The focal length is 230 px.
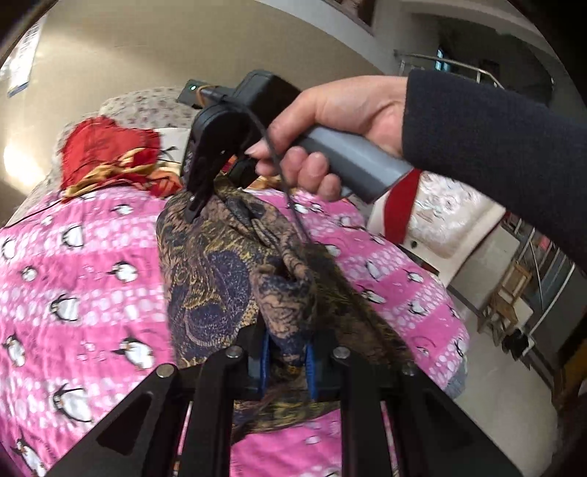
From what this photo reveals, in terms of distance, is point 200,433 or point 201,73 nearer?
point 200,433

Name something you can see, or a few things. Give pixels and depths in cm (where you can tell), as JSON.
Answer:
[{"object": "white cabinet", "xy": [459, 228], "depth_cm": 55.9}, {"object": "floor", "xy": [514, 385]}, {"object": "garment", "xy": [220, 279]}, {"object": "bed", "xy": [73, 275]}]

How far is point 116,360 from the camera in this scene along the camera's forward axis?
17.1 centimetres

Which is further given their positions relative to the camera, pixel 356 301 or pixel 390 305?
pixel 390 305

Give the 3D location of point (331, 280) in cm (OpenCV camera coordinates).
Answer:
(7.5, 4.8, 35.3)

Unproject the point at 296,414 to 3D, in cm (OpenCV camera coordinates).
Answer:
(1.1, 14.8, 16.3)

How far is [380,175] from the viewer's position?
12.2 centimetres

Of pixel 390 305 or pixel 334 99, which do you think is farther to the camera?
pixel 390 305

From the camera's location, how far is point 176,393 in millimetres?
57

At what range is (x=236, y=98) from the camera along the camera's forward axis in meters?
0.126

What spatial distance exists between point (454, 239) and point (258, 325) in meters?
0.747

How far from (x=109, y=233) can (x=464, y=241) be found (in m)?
0.914

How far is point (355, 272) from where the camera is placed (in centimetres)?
41.4

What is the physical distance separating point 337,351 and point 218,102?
163 mm

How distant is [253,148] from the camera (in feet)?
0.494

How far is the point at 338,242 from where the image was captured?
1.519 ft

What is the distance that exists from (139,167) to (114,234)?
204 mm

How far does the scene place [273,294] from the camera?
86 millimetres
